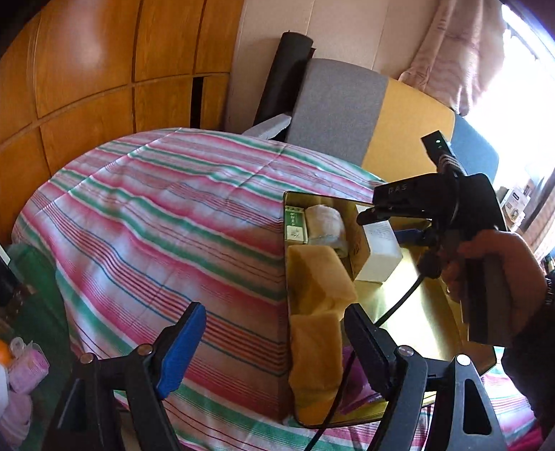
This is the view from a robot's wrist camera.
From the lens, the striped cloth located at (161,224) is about 28 cm away.
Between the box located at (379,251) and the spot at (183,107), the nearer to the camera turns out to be the box located at (379,251).
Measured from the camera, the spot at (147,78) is 59 cm away.
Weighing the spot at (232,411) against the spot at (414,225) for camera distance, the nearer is the spot at (232,411).
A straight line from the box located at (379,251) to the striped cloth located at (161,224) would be 29 cm long.
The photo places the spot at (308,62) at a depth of 85 cm.
